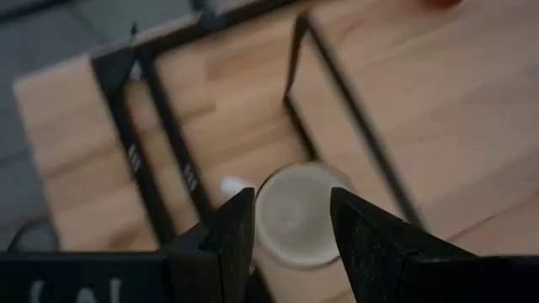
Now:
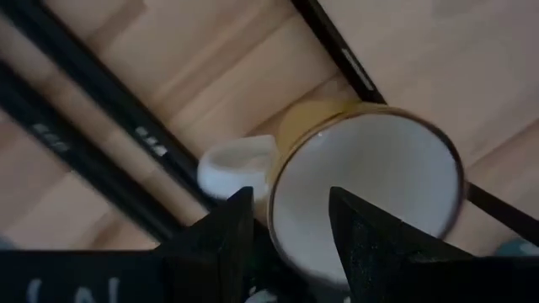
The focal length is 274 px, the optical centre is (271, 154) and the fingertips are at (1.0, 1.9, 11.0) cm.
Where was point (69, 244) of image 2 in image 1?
[95, 240]
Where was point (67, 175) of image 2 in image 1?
[129, 184]
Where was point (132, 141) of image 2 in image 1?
[178, 176]
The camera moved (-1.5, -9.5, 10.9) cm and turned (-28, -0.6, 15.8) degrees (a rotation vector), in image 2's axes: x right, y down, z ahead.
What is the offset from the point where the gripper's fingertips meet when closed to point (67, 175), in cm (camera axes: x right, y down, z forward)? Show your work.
In image 1: (129, 184)
Lens distortion: small
Without the rotation = (129, 184) rotated by (28, 0.6, -15.8) degrees = (123, 87)
Disparity in y = 87 - 175 = -88 px
Pixels from centre = 87 - 154 = -67 px
Depth = (focal length · move down - pixels from centre · move ahead) / disparity = (274 · (-9.5) - (-67) · 10.9) / (-88) = (-2603 - (-730.3)) / (-88) = -1872.7 / (-88) = 21.3 cm
Right of the camera ≈ -16.1 cm
Down from the camera ≈ 1.7 cm
From the fingertips = (right, down, depth) - fingertips = (-16.1, 1.7, 21.3) - (1.0, 1.9, 11.0) = (-17.1, -0.2, 10.3) cm
Is that point where the fingertips would close? no
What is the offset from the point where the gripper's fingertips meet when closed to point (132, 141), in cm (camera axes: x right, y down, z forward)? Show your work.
In image 1: (178, 176)
Lens distortion: small
Without the rotation = (178, 176) rotated by (28, 0.6, -15.8) degrees = (166, 65)
Disparity in y = 65 - 141 = -76 px
Pixels from centre = 65 - 154 = -89 px
Depth = (focal length · move down - pixels from centre · move ahead) / disparity = (274 · (-9.5) - (-89) · 10.9) / (-76) = (-2603 - (-970.1)) / (-76) = -1632.9 / (-76) = 21.5 cm
Right of the camera = (x - centre x) · depth / focal length = (132 - 271) · 21.5 / 274 = -10.9 cm
Down from the camera = (y - centre y) · depth / focal length = (141 - 154) · 21.5 / 274 = -1.0 cm
From the fingertips = (right, down, depth) - fingertips = (-10.9, -1.0, 21.5) - (1.0, 1.9, 11.0) = (-11.9, -2.9, 10.5) cm
Is that point where the fingertips would close? no
